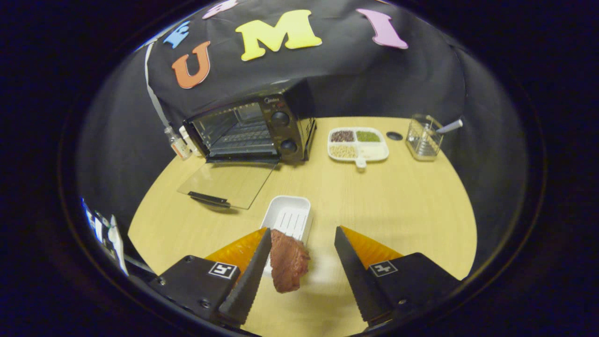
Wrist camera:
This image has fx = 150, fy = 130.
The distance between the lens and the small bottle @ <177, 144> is 463 mm.
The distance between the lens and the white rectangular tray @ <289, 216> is 248 mm.
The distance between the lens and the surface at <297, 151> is 328 mm.
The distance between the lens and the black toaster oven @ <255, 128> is 480 mm.
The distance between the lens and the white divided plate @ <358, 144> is 365 mm.
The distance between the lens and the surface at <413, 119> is 287 mm.
